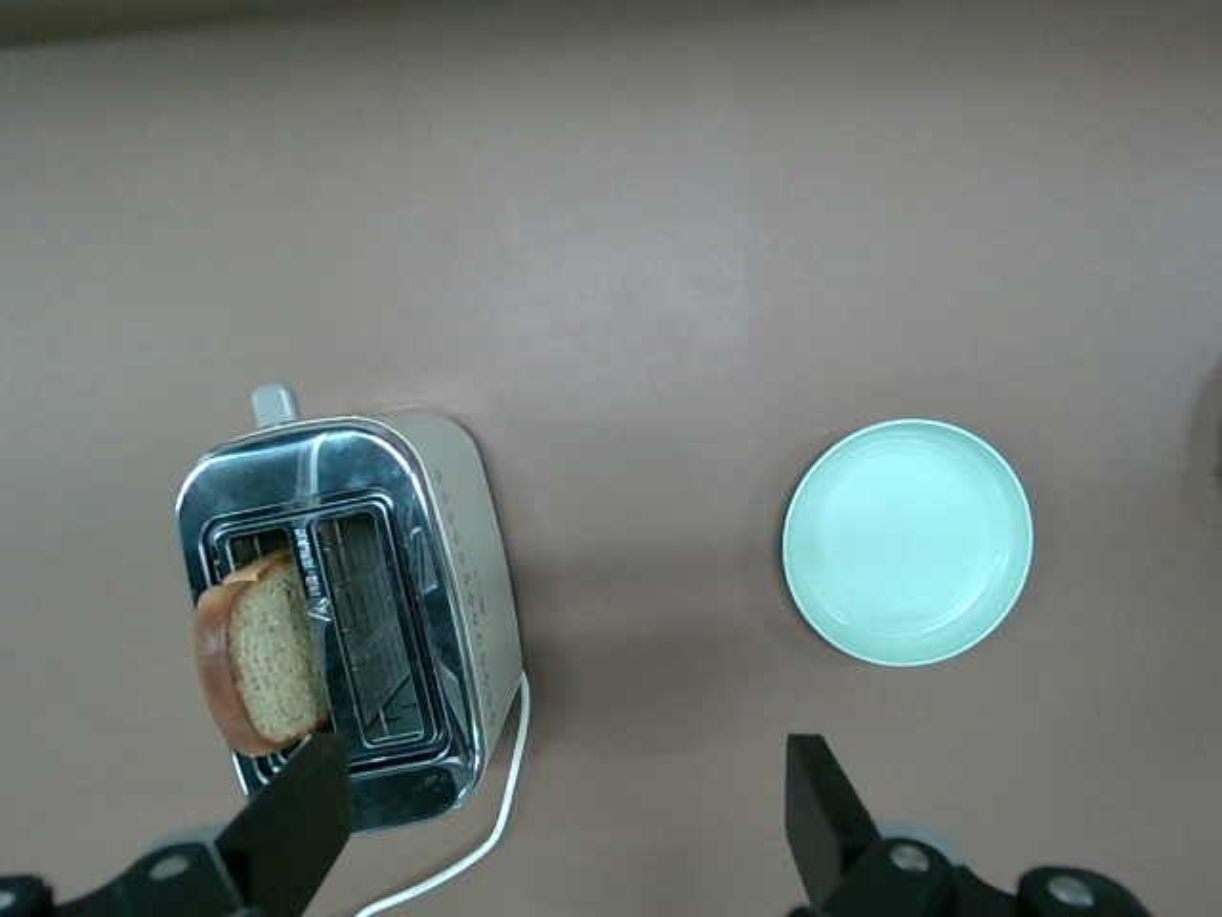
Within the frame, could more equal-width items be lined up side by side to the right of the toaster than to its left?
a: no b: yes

b

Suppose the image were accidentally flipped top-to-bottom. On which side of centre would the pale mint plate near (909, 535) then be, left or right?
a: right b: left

a

